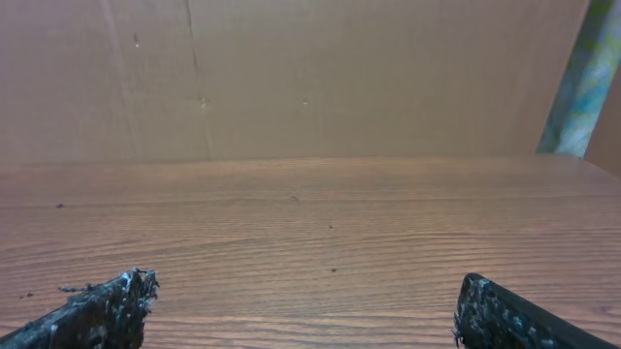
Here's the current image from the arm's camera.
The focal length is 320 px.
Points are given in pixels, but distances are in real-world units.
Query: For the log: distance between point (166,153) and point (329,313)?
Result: 48.3cm
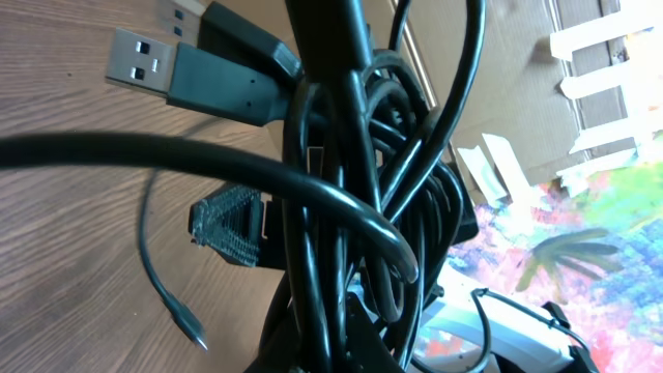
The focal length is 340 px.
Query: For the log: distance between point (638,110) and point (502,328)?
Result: 73.9cm
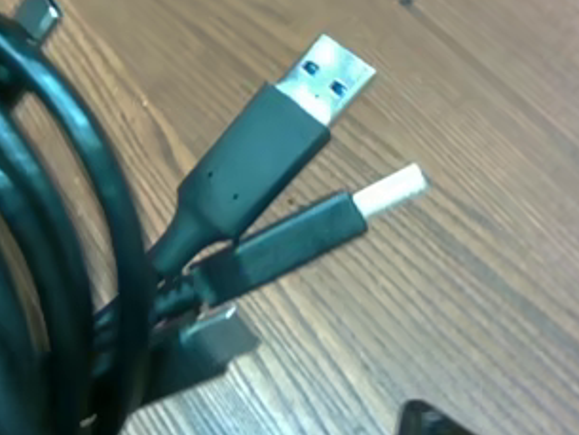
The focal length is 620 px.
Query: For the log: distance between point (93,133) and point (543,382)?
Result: 30.0cm
